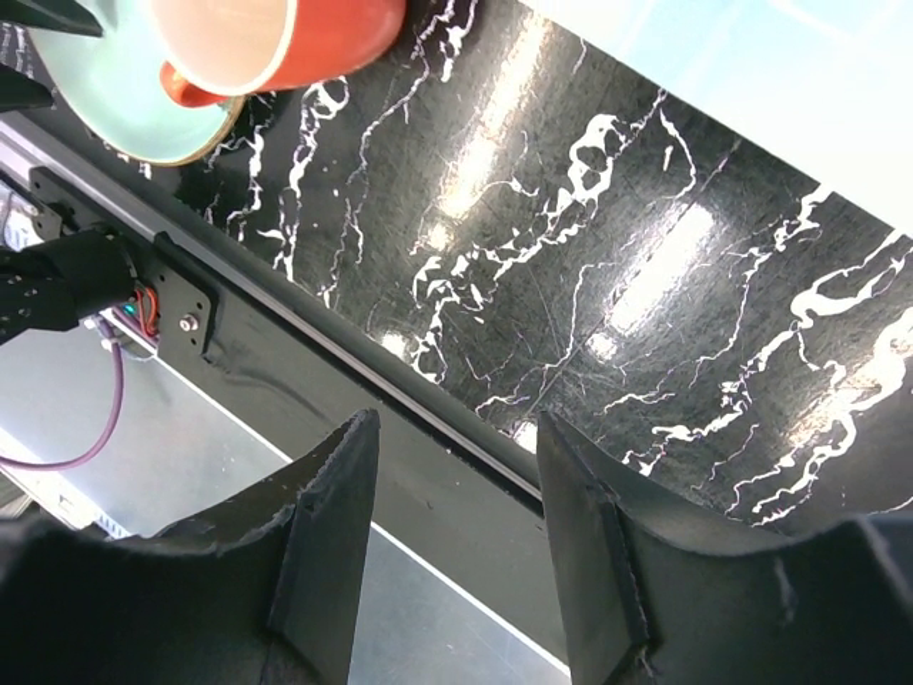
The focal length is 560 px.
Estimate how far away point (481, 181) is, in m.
0.309
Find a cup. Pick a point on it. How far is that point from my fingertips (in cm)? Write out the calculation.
Where the fingertips would meet: pixel (455, 421), depth ≈ 14.9 cm
Cup: pixel (230, 49), depth ≈ 23.3 cm
Forward = object depth − fingertip depth = 23.3 − 14.9 = 8.4 cm
Right of the fingertips ≈ -9.6 cm
Down from the fingertips ≈ -14.5 cm
Distance = √(forward² + right² + down²) = √(8.4² + (-9.6)² + (-14.5)²) = 19.3 cm
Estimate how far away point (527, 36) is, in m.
0.266
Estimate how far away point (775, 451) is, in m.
0.304
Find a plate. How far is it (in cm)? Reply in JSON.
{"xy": [106, 77], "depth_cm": 37.7}
